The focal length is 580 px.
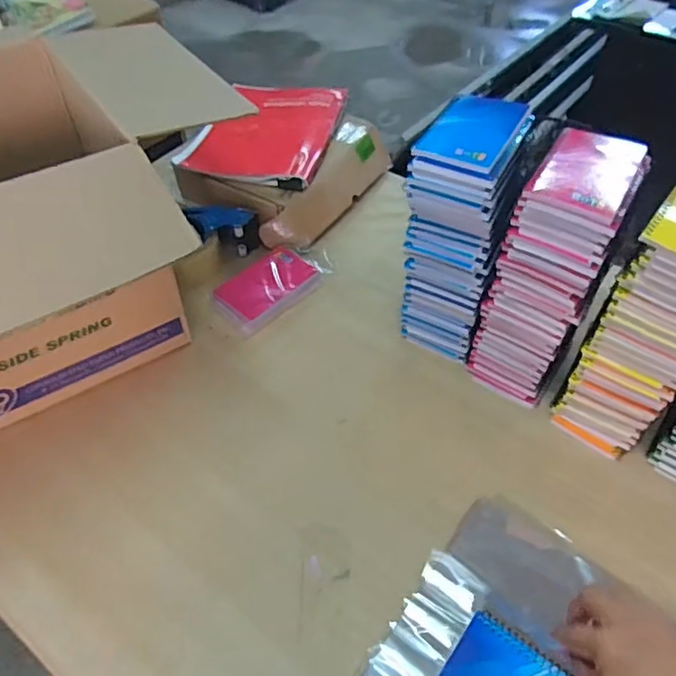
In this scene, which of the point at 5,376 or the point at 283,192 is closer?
the point at 5,376

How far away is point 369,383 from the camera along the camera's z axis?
740 millimetres

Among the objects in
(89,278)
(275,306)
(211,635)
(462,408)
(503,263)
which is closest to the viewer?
(89,278)

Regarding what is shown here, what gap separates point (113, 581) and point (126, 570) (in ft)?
0.047

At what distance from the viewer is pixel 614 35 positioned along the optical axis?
1.982 meters

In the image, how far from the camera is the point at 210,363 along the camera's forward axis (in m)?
0.761

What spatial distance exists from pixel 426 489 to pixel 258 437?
8.04 inches

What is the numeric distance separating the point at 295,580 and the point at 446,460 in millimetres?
219

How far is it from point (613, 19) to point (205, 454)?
1.995 m

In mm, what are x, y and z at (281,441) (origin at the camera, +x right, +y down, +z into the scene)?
(-67, 122, 685)

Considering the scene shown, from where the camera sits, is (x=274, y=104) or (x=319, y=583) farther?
(x=274, y=104)

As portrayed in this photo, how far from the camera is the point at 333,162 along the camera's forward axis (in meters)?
0.942

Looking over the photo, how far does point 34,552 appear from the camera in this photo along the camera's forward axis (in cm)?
58.7

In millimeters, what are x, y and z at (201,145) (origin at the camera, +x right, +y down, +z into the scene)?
(-227, -318, 963)

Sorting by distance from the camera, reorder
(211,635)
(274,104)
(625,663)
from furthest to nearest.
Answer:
(274,104)
(211,635)
(625,663)

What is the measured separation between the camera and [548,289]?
1.966 ft

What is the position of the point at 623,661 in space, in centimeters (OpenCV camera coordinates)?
(18.7, 21.2, 38.1)

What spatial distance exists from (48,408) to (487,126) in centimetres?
60.3

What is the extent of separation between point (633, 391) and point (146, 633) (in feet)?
1.754

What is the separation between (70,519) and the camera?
24.46 inches

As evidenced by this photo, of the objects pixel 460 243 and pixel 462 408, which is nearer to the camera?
pixel 460 243

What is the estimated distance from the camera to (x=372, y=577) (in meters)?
0.583

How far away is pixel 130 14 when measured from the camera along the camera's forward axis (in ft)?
3.696
